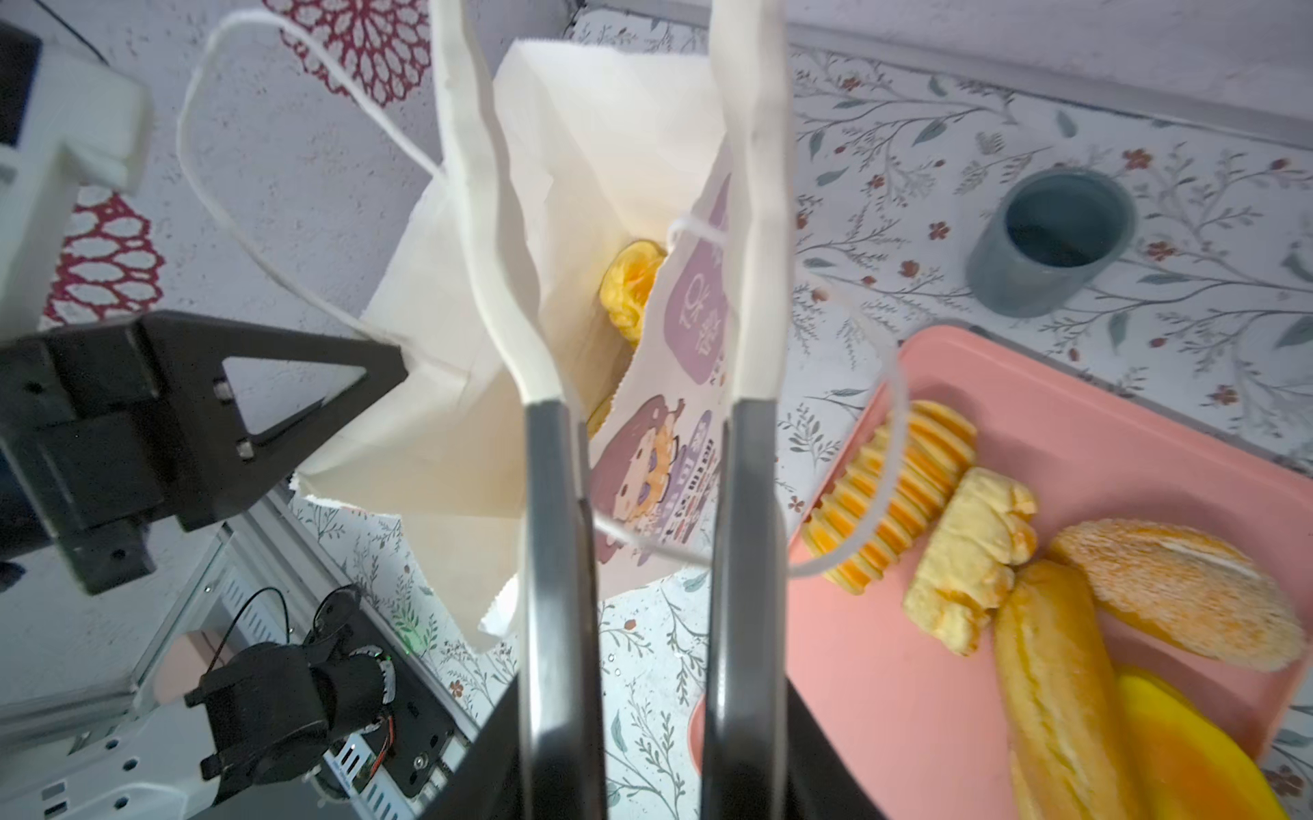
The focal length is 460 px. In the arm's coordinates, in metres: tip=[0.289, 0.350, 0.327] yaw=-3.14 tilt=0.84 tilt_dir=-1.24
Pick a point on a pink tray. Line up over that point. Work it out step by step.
Pink tray: pixel (905, 704)
Going straight down, the gripper lands at: (647, 660)
Offset right in the image ≈ 0.083 m
Offset up in the image ≈ -0.075 m
Image right, in the arm's axes = (cos(yaw), sin(yaw)) = (cos(-3.14), sin(-3.14)) = (-1.000, -0.002)
Image up, in the arm's axes = (-sin(yaw), cos(yaw)) = (0.002, -1.000)
Move = offset right × image right + offset up × image up = 0.083 × (-1.000, -0.002) + (-0.075) × (0.002, -1.000) = (-0.083, 0.075) m
New position = tip + move = (0.289, 0.350) + (-0.083, 0.075) = (0.206, 0.425) m
Length of the move = √((-0.083)² + 0.075²) = 0.112 m
Lined up already (within 0.02 m)? 0.112 ≥ 0.02, so no
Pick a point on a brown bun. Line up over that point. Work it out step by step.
Brown bun: pixel (1169, 576)
Going straight down, the gripper lands at: (647, 660)
Offset right in the image ≈ 0.223 m
Offset up in the image ≈ 0.008 m
Image right, in the arm's axes = (cos(yaw), sin(yaw)) = (cos(-3.14), sin(-3.14)) = (-1.000, -0.002)
Image up, in the arm's axes = (-sin(yaw), cos(yaw)) = (0.002, -1.000)
Move = offset right × image right + offset up × image up = 0.223 × (-1.000, -0.002) + 0.008 × (0.002, -1.000) = (-0.223, -0.008) m
New position = tip + move = (0.289, 0.350) + (-0.223, -0.008) = (0.066, 0.342) m
Length of the move = √((-0.223)² + (-0.008)²) = 0.223 m
Lined up already (within 0.02 m)? 0.223 ≥ 0.02, so no
